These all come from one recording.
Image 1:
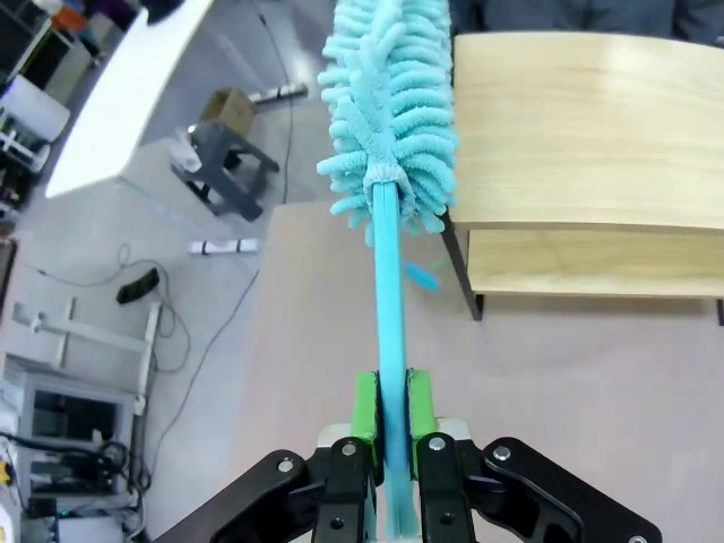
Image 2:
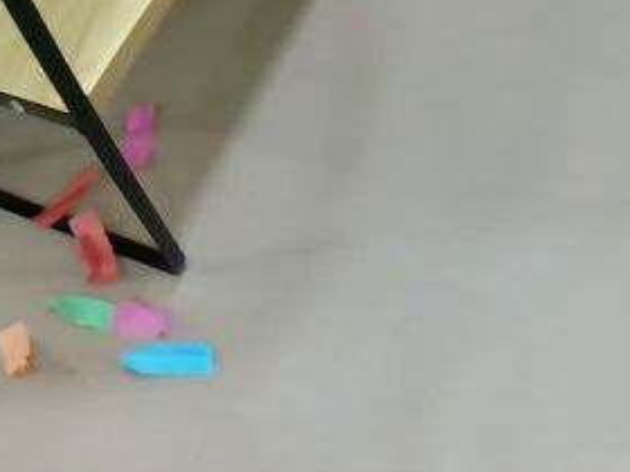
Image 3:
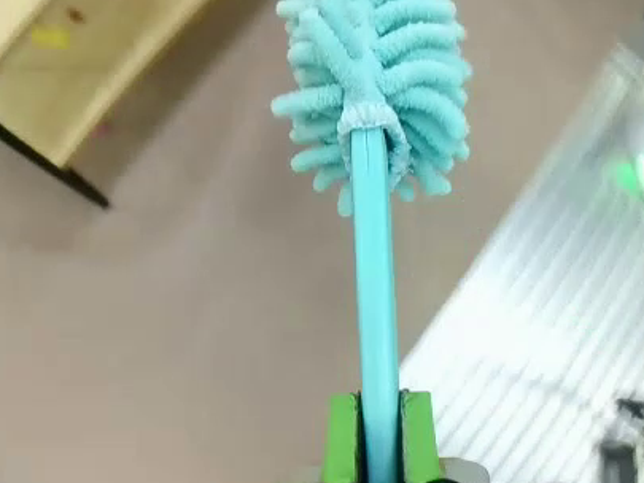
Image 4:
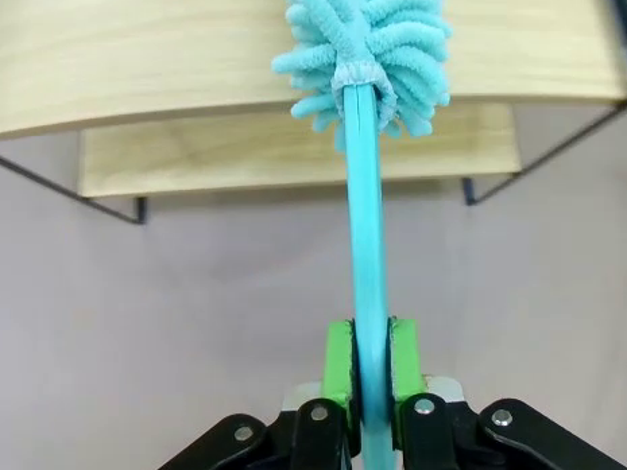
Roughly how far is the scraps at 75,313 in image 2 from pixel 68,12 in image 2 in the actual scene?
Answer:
The scraps at 75,313 in image 2 and pixel 68,12 in image 2 are 7.4 inches apart.
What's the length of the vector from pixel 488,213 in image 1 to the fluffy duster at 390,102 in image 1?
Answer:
As the crow flies, pixel 488,213 in image 1 to the fluffy duster at 390,102 in image 1 is 5.9 inches.
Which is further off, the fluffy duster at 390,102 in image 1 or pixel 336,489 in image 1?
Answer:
Of the fluffy duster at 390,102 in image 1 and pixel 336,489 in image 1, the more remote from the camera is the fluffy duster at 390,102 in image 1.
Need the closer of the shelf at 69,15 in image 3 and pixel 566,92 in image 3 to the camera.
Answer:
In the depth comparison of the shelf at 69,15 in image 3 and pixel 566,92 in image 3, the closer one is the shelf at 69,15 in image 3.
